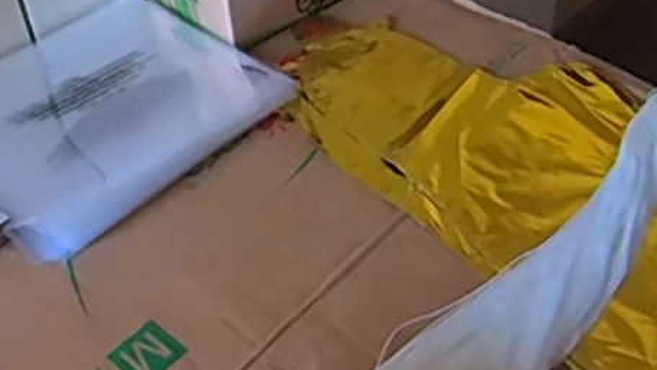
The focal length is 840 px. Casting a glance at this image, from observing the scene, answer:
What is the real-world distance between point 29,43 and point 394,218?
1.160 feet

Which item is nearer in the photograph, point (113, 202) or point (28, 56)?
point (113, 202)

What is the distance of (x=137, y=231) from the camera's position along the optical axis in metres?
0.554

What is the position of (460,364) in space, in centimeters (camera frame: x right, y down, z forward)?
(7.3, 10.0, 47.3)

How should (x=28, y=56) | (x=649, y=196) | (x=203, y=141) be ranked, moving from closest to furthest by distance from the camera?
(x=649, y=196) → (x=203, y=141) → (x=28, y=56)

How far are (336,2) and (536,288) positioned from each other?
0.354m

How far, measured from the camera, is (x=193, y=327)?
499 millimetres

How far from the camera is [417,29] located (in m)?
0.738

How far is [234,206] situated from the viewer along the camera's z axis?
0.567 metres

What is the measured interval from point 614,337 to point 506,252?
83mm

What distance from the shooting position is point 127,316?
1.660 feet

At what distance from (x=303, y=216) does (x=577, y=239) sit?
175 millimetres

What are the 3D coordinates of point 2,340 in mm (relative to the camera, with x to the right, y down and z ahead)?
(-190, 90, 495)

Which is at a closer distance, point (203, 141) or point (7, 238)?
point (7, 238)

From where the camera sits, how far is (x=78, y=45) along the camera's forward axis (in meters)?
0.708

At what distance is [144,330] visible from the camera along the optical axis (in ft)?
1.632

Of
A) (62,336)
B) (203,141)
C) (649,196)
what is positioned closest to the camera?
(62,336)

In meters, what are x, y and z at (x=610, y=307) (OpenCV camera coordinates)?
(0.169, 0.073, 0.509)

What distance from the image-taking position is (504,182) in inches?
22.45

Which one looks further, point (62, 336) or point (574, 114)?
point (574, 114)

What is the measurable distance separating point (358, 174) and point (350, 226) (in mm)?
52

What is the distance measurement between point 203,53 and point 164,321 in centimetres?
25.8

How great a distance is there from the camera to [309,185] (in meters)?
0.580
